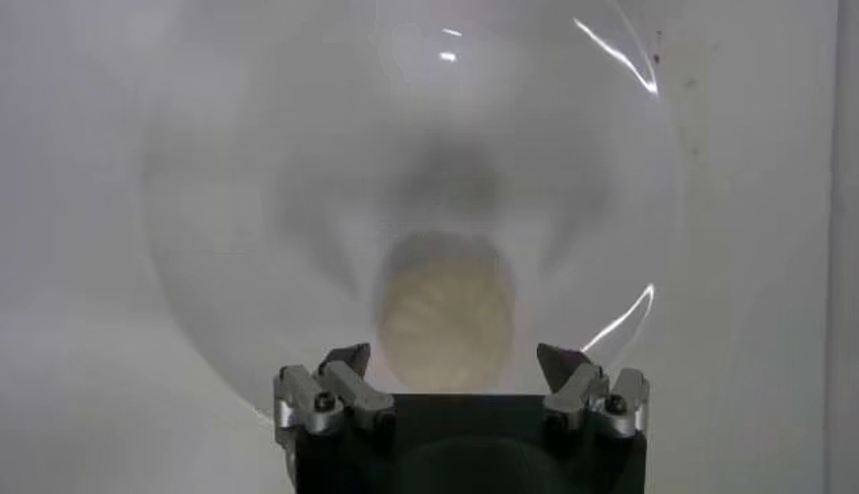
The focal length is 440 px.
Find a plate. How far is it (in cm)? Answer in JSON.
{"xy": [242, 202], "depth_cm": 25.2}
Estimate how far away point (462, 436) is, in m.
0.140
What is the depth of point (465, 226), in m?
0.277
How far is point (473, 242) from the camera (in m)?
0.278
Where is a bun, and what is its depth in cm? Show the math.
Location: (447, 318)
Opposite edges: (380, 325), (512, 325)
Apparent span = 512 − 380 = 132 px
Real span ≈ 8.4 cm
Depth = focal length × real span / apparent span = 440 × 8.4 / 132 = 28.0 cm
